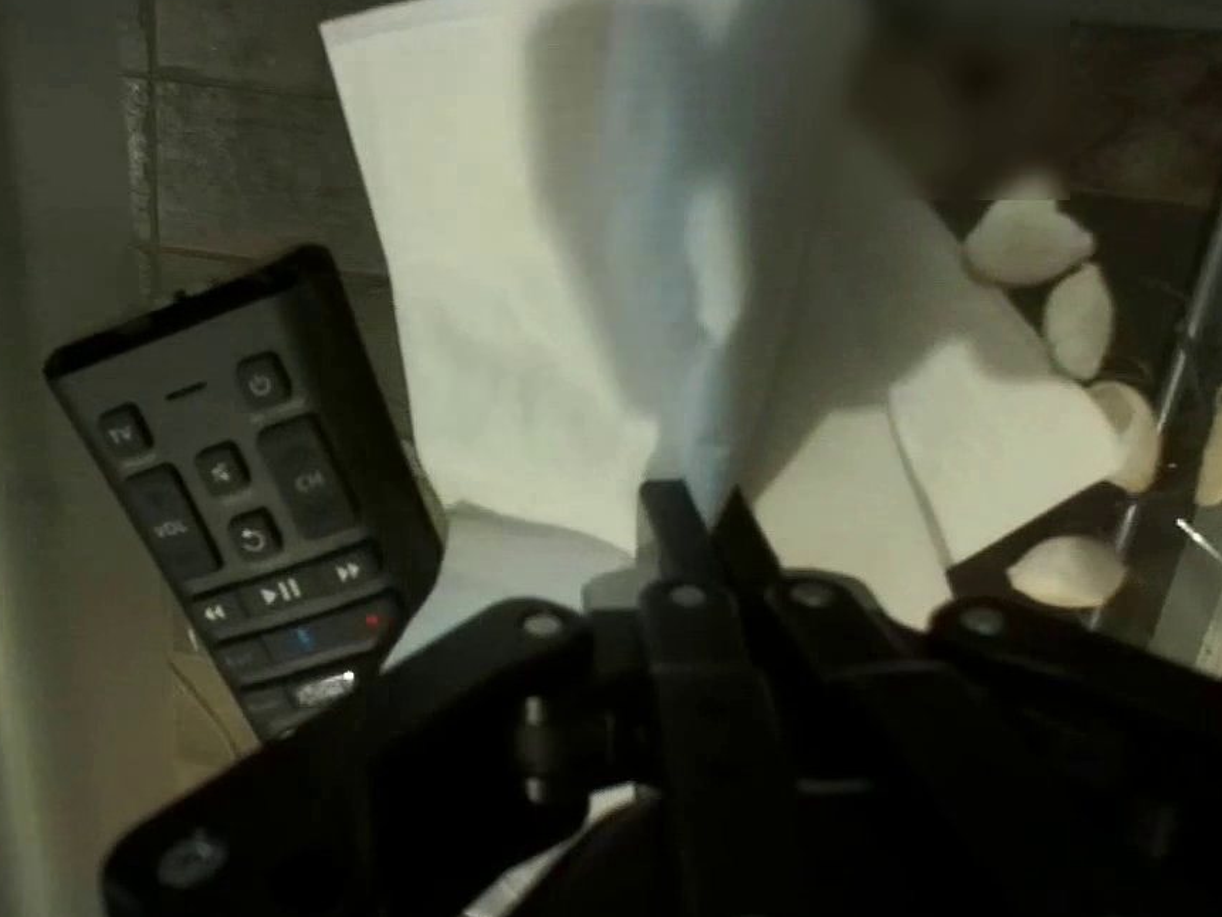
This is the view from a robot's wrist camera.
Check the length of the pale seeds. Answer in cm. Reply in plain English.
About 2.1 cm, I think.
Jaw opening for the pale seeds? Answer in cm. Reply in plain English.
1.4 cm, roughly.
